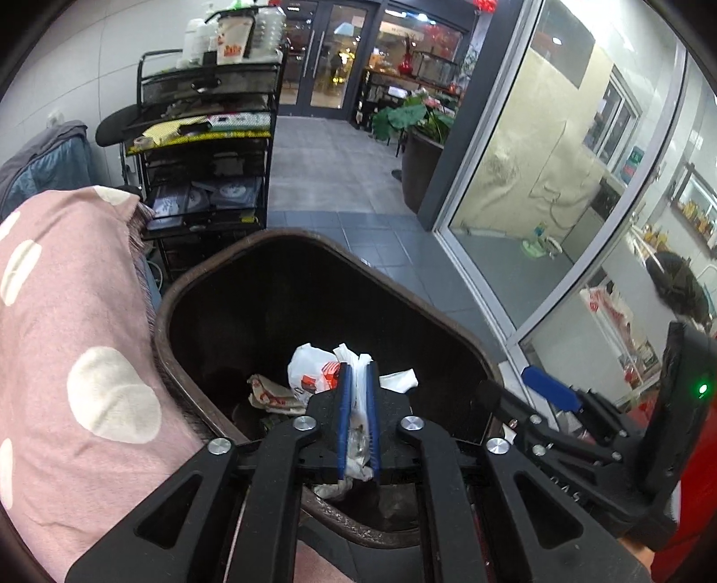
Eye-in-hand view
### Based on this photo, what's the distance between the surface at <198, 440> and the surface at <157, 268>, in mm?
~853 millimeters

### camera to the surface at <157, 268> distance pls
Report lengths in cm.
Approximately 73.8 centimeters.

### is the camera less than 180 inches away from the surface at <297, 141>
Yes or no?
yes

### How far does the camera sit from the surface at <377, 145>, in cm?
Its depth is about 300.7 centimeters.

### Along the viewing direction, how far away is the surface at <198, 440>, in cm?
I'd say 13.9 centimeters.

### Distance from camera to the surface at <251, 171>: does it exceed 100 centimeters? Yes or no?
no

